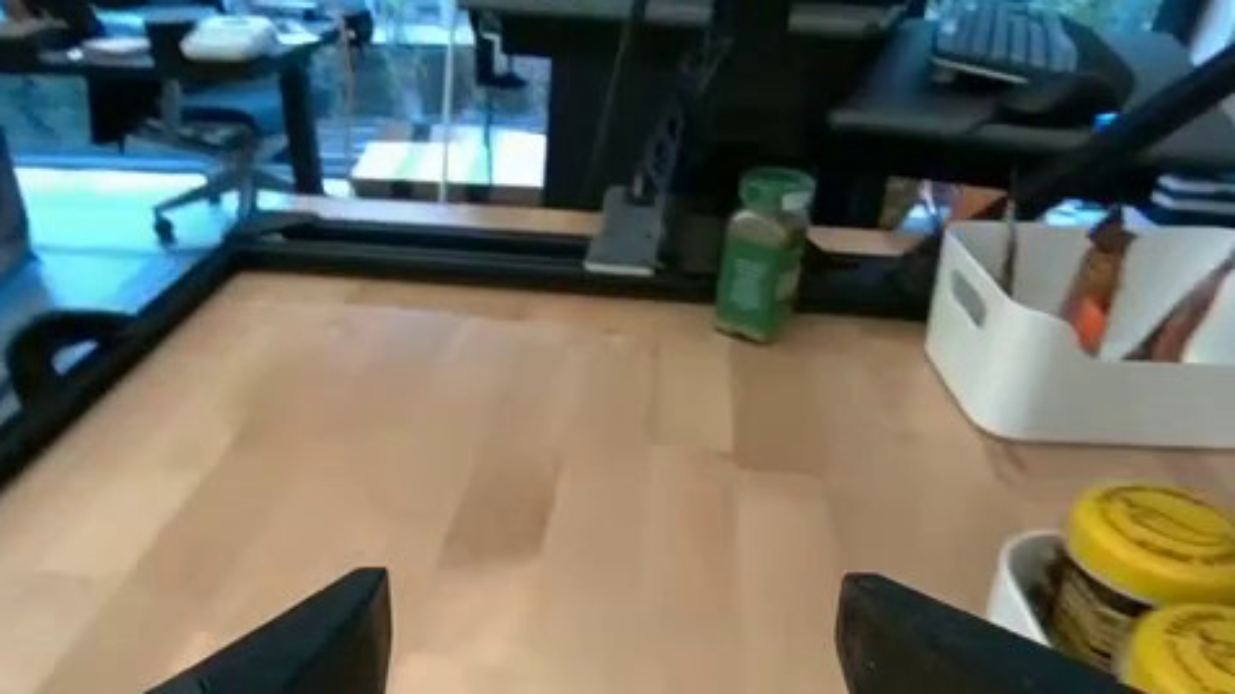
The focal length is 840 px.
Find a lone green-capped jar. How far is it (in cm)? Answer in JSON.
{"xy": [767, 249], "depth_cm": 53.9}
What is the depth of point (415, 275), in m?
0.65
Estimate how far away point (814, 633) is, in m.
0.36
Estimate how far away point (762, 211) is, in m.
0.54
